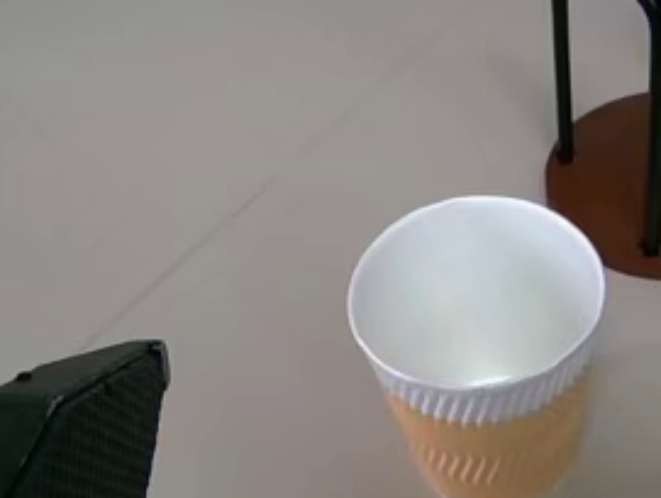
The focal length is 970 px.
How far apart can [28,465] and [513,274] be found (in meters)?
0.240

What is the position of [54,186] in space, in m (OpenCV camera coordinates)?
(-0.135, -0.030, 0.485)

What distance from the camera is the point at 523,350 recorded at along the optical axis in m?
0.305

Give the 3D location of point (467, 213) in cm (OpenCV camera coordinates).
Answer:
(4.2, -1.1, 29.6)

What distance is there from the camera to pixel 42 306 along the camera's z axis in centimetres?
43.0

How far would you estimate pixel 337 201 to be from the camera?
17.08 inches

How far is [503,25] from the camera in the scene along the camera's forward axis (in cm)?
49.2

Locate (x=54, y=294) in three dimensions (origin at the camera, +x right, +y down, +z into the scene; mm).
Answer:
(-121, 20, 433)

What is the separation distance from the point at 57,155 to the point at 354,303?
274 millimetres

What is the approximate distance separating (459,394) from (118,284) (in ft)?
0.716

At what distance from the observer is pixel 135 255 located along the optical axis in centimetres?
43.8

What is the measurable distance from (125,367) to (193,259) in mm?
339

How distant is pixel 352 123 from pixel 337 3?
10.4cm

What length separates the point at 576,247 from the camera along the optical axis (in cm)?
27.6

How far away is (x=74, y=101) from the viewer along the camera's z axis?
53.0 centimetres

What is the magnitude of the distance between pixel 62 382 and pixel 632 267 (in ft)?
1.032

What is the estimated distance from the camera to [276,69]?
1.672ft

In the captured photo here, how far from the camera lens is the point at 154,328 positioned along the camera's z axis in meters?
0.406
